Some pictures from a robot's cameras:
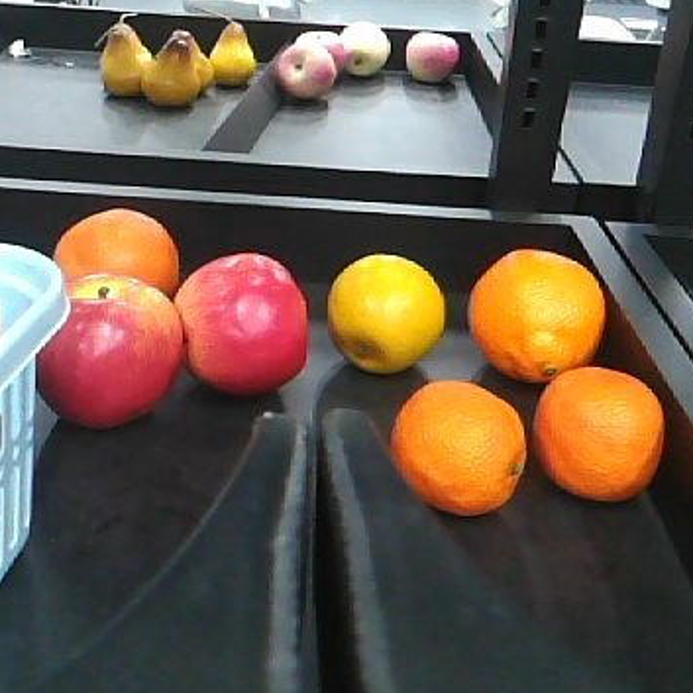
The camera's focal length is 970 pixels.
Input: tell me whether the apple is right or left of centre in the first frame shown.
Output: Left.
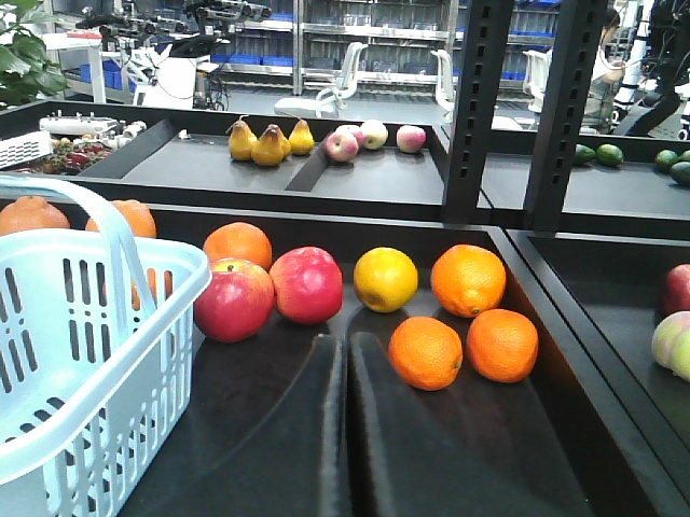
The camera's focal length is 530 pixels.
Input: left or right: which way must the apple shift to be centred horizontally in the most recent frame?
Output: Right.
